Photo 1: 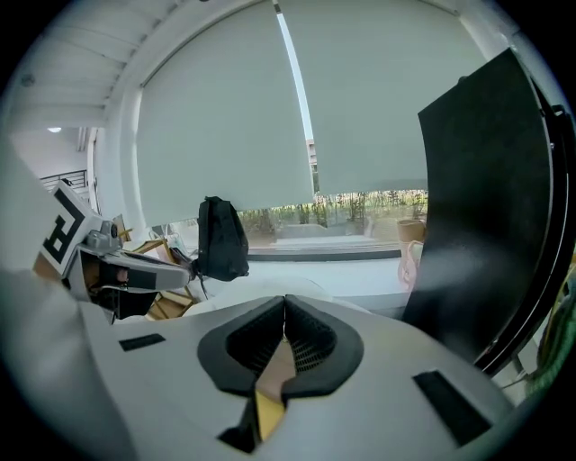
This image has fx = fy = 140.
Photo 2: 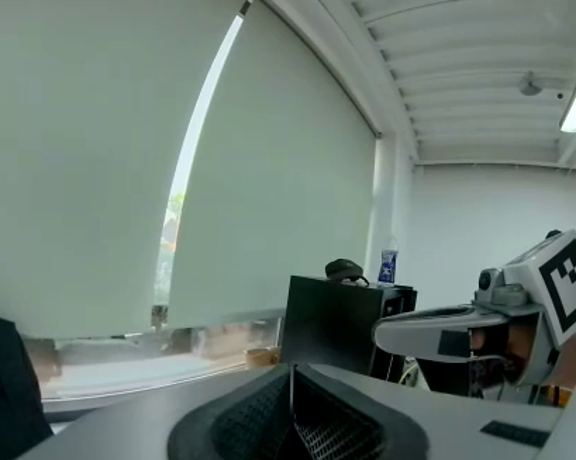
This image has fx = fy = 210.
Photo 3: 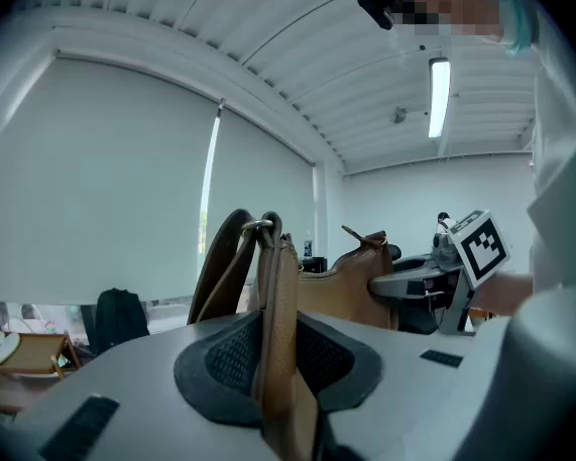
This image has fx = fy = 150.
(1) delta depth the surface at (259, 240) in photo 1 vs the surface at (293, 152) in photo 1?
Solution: 56 centimetres.
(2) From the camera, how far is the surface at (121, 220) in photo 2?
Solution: 59 centimetres.
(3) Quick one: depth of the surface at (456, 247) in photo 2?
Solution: 252 centimetres.
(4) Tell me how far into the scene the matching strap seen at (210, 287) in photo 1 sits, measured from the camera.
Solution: 76 centimetres.
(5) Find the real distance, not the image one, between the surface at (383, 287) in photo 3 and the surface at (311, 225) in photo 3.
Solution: 238 centimetres.
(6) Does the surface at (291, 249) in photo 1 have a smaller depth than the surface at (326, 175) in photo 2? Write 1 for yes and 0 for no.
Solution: 1
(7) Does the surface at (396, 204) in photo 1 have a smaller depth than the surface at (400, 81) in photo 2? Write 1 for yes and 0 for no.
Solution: 1
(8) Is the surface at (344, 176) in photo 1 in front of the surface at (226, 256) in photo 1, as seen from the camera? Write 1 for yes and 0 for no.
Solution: 1
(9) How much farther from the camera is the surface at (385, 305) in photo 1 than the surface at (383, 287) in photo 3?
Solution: 31 centimetres.
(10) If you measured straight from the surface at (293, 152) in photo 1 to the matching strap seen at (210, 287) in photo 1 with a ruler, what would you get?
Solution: 93 centimetres.
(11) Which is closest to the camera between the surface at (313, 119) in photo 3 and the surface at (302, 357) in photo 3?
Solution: The surface at (302, 357) in photo 3.
